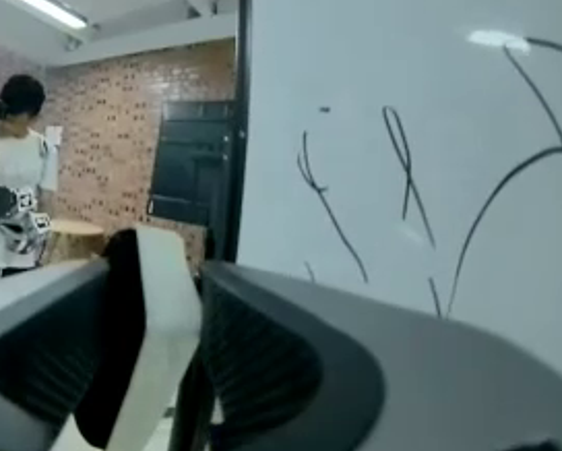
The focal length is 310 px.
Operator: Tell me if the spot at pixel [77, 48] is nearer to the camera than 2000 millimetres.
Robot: No
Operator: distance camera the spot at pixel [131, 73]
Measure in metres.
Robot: 2.493 metres
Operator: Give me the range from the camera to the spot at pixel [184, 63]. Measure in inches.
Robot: 93.8 inches
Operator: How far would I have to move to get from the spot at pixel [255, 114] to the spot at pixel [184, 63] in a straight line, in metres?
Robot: 2.629 metres
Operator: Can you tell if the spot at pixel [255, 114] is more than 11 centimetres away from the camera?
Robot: Yes
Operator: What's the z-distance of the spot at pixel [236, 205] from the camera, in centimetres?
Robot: 24.5 centimetres
